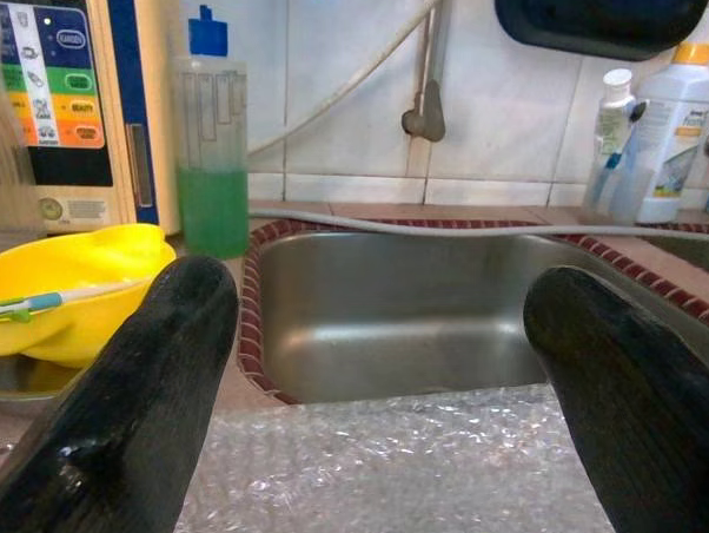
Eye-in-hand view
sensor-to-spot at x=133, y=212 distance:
41.2 cm.
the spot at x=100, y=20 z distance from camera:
34.8 cm.
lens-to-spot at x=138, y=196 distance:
40.6 cm.
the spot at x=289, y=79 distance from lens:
56.0 cm.
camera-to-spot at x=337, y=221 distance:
55.8 cm.
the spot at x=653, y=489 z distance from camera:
6.7 cm.
